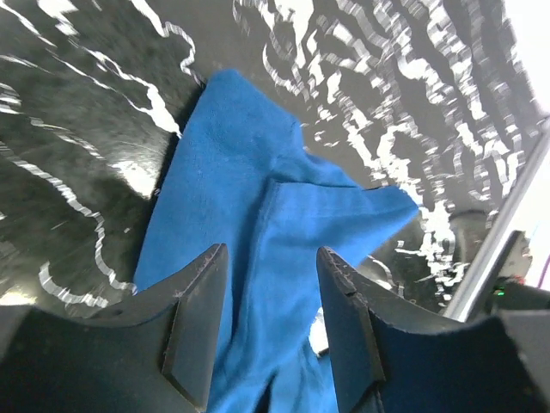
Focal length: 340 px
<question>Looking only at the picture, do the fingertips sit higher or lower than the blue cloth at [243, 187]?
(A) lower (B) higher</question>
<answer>A</answer>
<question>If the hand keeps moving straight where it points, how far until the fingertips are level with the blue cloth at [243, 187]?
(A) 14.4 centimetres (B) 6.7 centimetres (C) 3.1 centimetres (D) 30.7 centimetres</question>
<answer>B</answer>
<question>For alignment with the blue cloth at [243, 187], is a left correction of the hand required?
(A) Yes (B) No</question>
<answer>A</answer>
